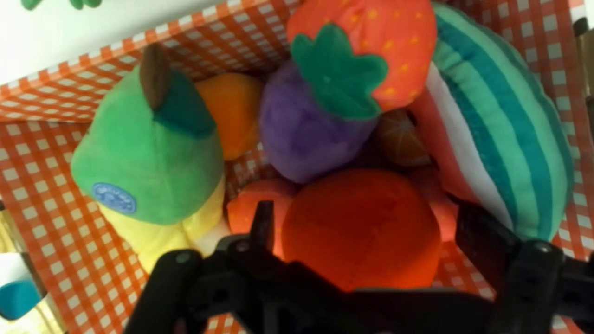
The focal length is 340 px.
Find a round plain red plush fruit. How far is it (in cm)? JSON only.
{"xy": [362, 234], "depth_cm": 14.2}
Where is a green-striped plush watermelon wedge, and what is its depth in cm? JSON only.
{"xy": [515, 125], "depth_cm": 12.0}
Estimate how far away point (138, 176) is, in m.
0.138
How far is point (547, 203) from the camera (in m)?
0.125
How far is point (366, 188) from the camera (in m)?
0.154
